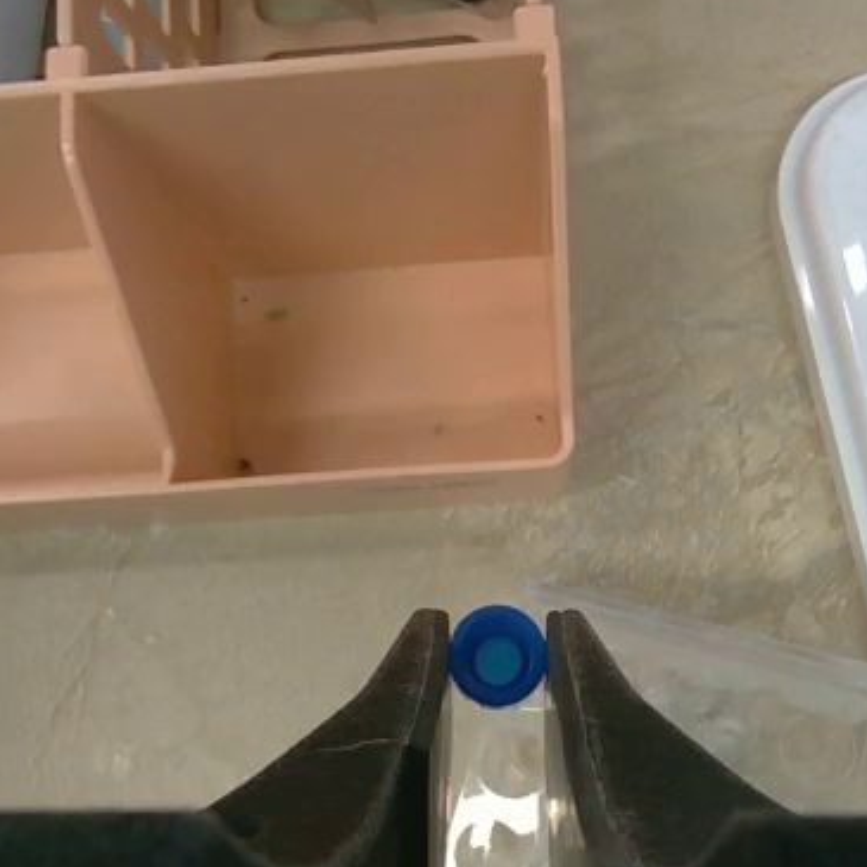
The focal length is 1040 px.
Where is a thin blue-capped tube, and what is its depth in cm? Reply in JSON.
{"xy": [500, 656], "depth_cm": 13.0}
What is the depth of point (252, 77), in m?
0.17
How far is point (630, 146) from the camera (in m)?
0.26
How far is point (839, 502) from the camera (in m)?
0.25
